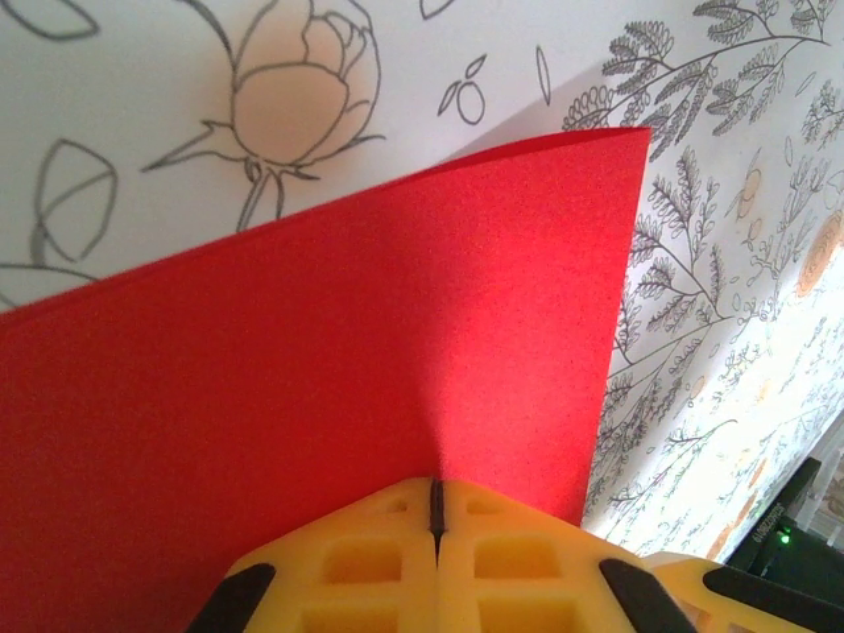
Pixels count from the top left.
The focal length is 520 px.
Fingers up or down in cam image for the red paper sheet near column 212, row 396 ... Up.
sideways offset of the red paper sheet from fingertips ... 2.6 centimetres left.
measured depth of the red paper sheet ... 5.9 centimetres.
